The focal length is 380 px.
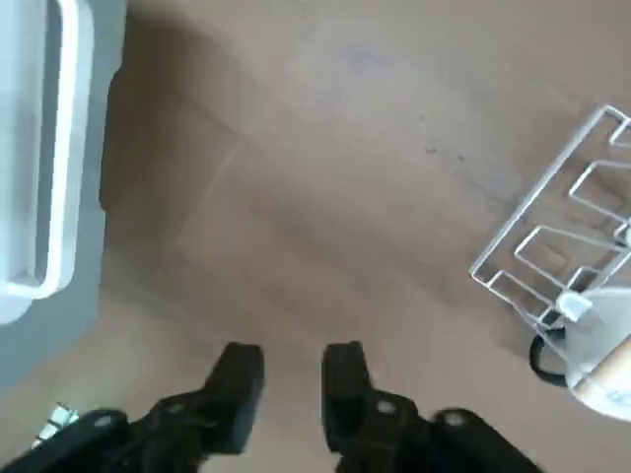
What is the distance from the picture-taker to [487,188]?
43.0cm

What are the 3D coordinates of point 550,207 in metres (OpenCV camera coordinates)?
(0.263, -0.038, 0.429)

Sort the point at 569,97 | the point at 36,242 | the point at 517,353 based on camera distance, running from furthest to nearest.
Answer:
the point at 517,353
the point at 569,97
the point at 36,242

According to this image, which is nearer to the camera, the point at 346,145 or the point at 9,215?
the point at 9,215

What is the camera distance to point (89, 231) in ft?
0.946

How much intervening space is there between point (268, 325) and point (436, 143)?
304mm

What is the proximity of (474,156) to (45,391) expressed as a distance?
672 millimetres

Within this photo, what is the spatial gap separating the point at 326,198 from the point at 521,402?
1.217ft

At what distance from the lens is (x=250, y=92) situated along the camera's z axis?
0.423 meters

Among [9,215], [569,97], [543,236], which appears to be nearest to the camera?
[9,215]

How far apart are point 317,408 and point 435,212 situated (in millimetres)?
311

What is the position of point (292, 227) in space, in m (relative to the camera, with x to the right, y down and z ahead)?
(-0.032, -0.016, 0.461)

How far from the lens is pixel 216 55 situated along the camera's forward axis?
0.416 m

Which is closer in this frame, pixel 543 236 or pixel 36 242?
pixel 36 242

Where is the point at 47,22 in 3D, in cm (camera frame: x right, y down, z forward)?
(-13.9, -11.2, 19.4)

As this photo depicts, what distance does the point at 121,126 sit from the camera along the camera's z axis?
1.459 ft

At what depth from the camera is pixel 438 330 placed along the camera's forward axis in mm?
481

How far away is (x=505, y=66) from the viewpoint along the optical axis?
396mm

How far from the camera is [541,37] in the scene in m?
0.387

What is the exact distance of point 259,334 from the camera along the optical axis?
503 mm

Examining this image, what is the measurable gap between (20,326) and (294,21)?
36.7cm

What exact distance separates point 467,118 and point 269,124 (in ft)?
0.716

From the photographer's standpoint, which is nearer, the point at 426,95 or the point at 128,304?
the point at 426,95
